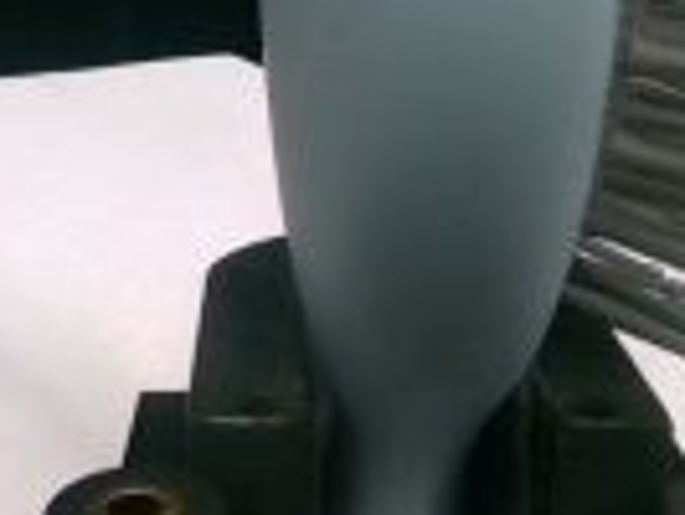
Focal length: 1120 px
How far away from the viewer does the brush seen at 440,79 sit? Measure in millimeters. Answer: It's 70 millimeters away.
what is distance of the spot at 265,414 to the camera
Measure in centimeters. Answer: Close to 7.6 centimeters.
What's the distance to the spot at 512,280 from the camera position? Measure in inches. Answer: The spot at 512,280 sits about 3.1 inches away.
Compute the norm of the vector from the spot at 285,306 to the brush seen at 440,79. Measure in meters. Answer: I get 0.028 meters.
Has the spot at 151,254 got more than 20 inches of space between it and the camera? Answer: No.
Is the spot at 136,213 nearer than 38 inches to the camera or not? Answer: Yes.
